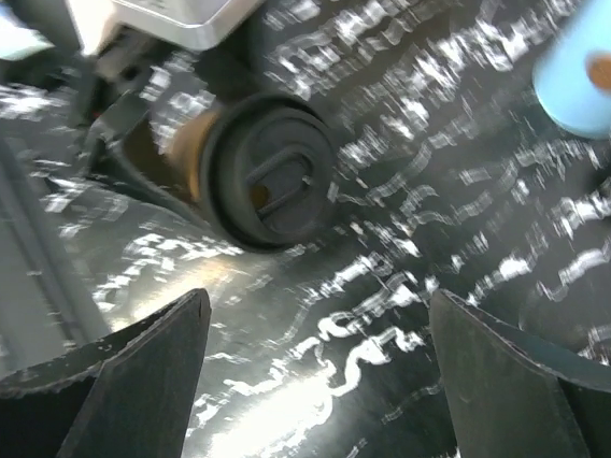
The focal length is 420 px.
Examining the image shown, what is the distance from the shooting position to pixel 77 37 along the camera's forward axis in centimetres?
18.6

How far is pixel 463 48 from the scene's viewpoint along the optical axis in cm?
47.2

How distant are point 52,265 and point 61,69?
232 millimetres

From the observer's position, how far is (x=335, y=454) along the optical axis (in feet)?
1.22

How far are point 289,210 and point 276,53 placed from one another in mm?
328

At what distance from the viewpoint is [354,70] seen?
1.567 feet

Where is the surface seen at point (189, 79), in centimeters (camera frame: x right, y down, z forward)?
(-13.3, -17.2, 49.5)

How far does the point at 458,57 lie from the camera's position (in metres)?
0.47

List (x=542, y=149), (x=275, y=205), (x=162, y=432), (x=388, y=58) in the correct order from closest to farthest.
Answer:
(x=162, y=432) → (x=275, y=205) → (x=542, y=149) → (x=388, y=58)

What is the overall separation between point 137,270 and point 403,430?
1.001 feet

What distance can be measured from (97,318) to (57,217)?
0.12 m

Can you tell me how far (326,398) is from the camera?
38.5cm

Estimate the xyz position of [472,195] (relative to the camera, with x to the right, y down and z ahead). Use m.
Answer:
(0.171, -0.035, 0.424)

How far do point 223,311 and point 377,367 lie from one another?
0.521 feet

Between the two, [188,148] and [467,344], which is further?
[188,148]

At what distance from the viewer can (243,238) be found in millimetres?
228

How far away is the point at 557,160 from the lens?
0.42 metres

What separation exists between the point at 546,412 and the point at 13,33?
1.973ft

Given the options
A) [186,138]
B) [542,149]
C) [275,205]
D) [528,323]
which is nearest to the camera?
[275,205]

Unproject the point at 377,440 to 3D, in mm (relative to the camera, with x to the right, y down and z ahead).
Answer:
(65, 191, 370)

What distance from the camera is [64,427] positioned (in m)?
0.07

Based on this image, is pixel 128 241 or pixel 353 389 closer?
pixel 353 389

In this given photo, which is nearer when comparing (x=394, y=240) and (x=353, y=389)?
(x=353, y=389)
